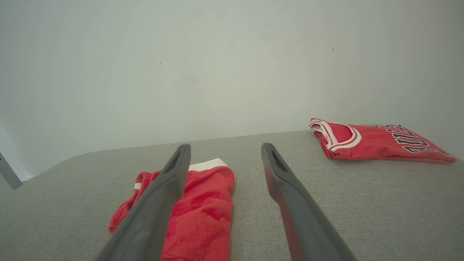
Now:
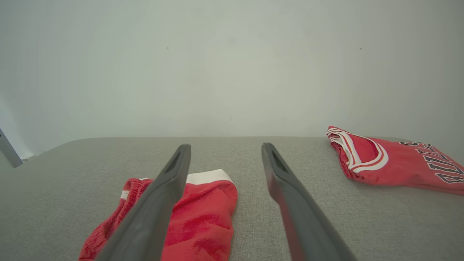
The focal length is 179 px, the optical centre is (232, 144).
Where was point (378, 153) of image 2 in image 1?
[352, 134]
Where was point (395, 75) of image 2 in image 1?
[366, 70]
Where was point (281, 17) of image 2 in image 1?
[261, 28]
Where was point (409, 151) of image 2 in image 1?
[380, 131]
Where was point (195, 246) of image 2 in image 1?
[203, 212]
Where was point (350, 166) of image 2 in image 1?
[328, 147]
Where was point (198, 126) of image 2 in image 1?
[194, 132]
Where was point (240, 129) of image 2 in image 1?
[233, 131]
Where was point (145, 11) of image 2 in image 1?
[138, 31]
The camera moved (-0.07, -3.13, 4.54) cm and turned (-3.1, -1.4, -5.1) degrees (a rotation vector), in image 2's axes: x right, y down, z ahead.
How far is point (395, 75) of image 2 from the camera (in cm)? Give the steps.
Match in image 1: (366, 70)
Lens distortion: too large to triangulate
Depth ≈ 50.5 cm
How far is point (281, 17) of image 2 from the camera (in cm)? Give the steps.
Match in image 1: (261, 28)
Lens distortion: small
Corrected for the turn = (261, 28) rotated by (3.1, 1.4, 5.1) degrees = (278, 17)
Parallax in x = 278 - 281 = -3 px, too small to triangulate
Depth ≈ 49.7 cm
